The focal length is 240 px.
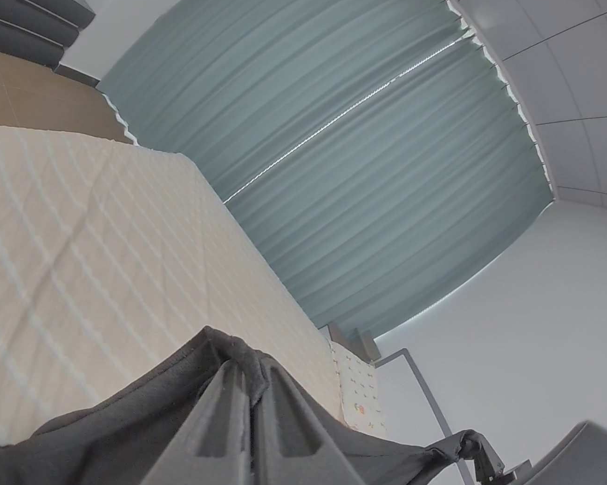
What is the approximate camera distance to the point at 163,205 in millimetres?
772

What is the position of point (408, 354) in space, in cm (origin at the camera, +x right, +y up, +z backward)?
(80.7, -82.1, -168.8)

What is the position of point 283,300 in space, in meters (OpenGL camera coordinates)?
(-0.111, -0.339, -1.393)

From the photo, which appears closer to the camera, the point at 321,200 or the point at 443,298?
the point at 321,200

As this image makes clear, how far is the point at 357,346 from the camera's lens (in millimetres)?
1976

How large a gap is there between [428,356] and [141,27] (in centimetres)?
338.5

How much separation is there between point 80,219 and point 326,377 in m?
1.316

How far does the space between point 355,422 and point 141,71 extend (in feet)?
9.401

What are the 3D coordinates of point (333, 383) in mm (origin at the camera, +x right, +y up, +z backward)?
(197, -792, -1271)

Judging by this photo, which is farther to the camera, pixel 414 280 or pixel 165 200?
pixel 414 280

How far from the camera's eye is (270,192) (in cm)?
174.9

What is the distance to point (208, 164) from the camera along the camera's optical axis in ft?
5.503

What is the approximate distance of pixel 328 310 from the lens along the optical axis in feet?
6.607

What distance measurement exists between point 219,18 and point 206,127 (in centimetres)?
92.1

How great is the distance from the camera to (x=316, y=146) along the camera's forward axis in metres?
1.678

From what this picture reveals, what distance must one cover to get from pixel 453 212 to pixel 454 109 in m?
0.795

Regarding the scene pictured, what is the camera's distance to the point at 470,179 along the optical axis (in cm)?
176.8

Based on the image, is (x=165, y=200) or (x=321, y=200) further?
(x=321, y=200)

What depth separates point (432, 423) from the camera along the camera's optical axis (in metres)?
1.131

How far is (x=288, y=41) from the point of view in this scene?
4.817ft

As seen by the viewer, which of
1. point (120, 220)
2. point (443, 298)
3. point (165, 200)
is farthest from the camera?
point (443, 298)

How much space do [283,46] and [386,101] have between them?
84.8 centimetres

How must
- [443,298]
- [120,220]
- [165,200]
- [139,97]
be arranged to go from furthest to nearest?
[443,298] → [139,97] → [165,200] → [120,220]
